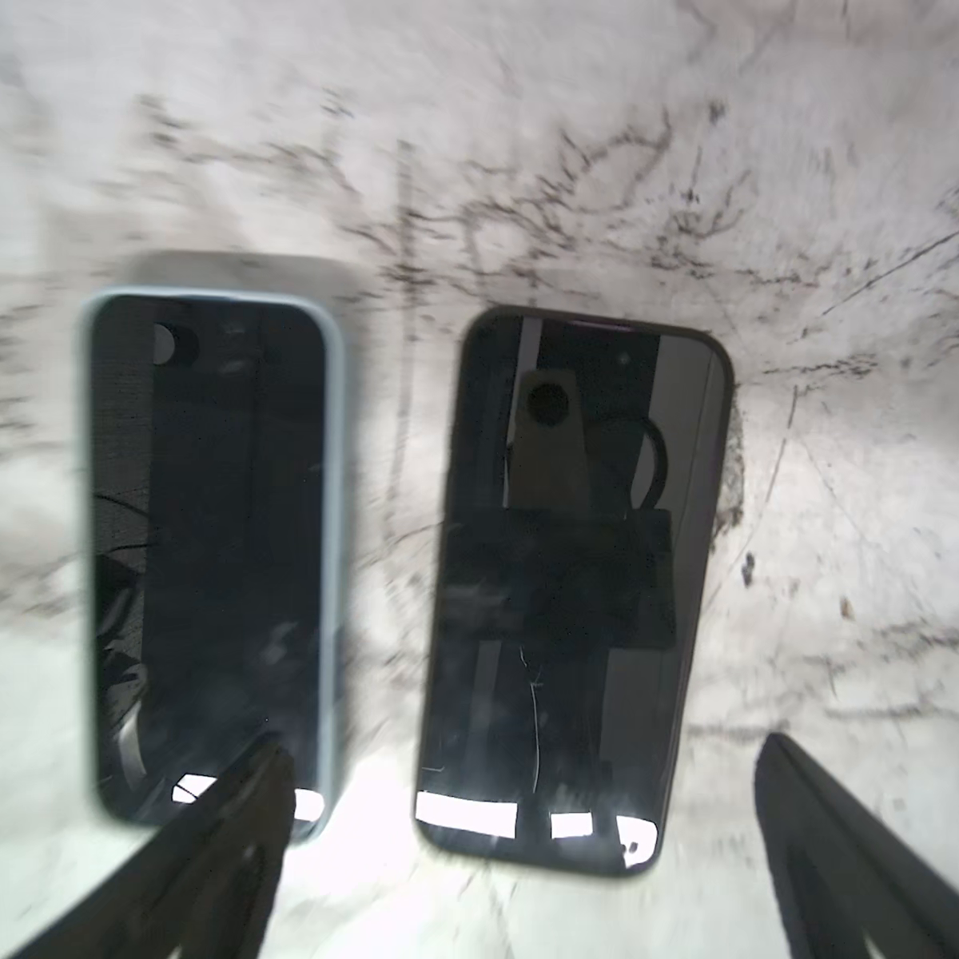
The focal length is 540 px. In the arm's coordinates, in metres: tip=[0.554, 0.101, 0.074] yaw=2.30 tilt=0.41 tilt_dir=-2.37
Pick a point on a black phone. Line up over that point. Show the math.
Black phone: at (572, 582)
Spot straight below the gripper: (525, 633)
Gap right in the image ≈ 0.014 m
Gap up in the image ≈ 0.014 m
Image right, in the arm's axes = (cos(yaw), sin(yaw)) = (cos(2.30), sin(2.30)) = (-0.666, 0.746)
Image up, in the arm's axes = (-sin(yaw), cos(yaw)) = (-0.746, -0.666)
Move = gap right × image right + gap up × image up = 0.014 × (-0.666, 0.746) + 0.014 × (-0.746, -0.666) = (-0.020, 0.001) m
Target = tip + move = (0.554, 0.101) + (-0.020, 0.001) = (0.534, 0.102) m
Distance to move = √((-0.020)² + 0.001²) = 0.02002 m
Lined up before moving (within 0.02 m)? 0.02002 ≥ 0.02, so no
